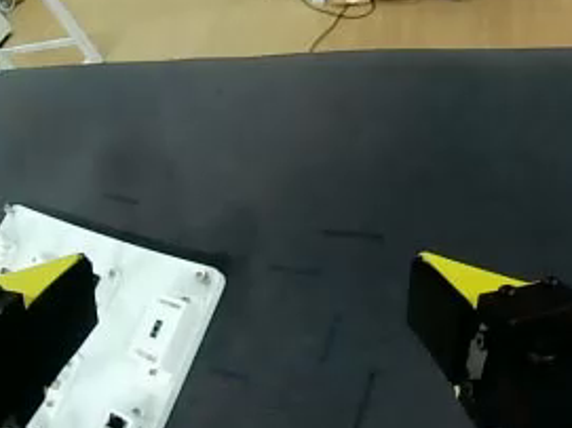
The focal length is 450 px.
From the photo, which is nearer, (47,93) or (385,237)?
(385,237)

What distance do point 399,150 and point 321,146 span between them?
2.48 inches

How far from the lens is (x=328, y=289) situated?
11.37 inches

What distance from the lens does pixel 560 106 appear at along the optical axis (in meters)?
0.280

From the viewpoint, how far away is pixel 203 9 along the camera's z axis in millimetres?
1789

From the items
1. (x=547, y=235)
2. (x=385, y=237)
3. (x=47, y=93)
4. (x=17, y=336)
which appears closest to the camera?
(x=17, y=336)

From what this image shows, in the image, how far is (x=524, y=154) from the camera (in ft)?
0.909

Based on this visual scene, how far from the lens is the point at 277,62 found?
16.63 inches

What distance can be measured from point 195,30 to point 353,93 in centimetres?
157.3

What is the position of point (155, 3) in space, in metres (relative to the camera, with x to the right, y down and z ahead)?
(-0.659, -1.029, 1.975)

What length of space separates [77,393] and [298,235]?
0.705ft

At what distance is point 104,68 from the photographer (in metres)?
0.548

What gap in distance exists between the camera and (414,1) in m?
1.371

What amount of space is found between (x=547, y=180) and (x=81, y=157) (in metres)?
0.451

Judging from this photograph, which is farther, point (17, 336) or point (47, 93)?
point (47, 93)

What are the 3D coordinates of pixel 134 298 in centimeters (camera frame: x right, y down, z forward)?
(-11.6, 7.0, 33.4)

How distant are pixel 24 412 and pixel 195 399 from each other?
223 millimetres

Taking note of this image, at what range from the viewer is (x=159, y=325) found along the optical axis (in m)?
0.290

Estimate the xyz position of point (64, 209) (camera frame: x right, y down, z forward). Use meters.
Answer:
(-0.229, 0.005, 0.428)

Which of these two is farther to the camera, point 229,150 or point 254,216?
point 229,150

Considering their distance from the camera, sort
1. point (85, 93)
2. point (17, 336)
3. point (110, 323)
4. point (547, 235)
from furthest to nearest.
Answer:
1. point (85, 93)
2. point (110, 323)
3. point (547, 235)
4. point (17, 336)

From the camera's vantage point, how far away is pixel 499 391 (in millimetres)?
77

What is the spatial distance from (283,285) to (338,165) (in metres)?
0.100
